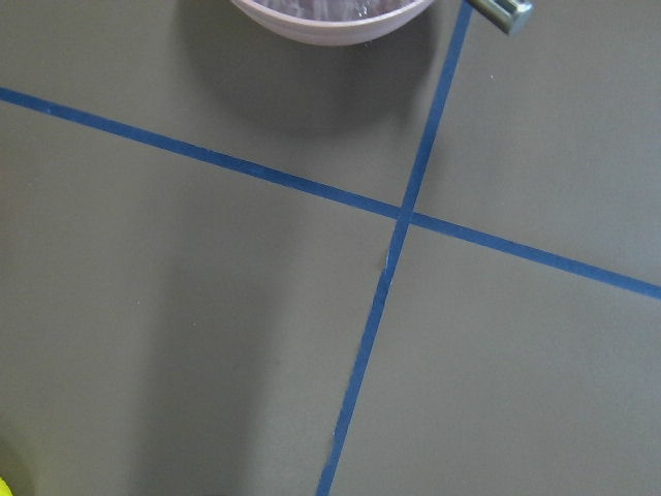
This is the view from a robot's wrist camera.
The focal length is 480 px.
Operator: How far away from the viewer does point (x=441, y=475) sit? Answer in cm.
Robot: 37.1 cm
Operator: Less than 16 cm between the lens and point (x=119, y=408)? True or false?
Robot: False
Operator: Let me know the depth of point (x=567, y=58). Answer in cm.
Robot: 37.8 cm
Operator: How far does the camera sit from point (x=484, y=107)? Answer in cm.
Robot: 37.6 cm
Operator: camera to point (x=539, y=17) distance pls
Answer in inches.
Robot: 14.9 in
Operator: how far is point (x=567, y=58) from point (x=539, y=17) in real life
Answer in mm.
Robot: 40 mm
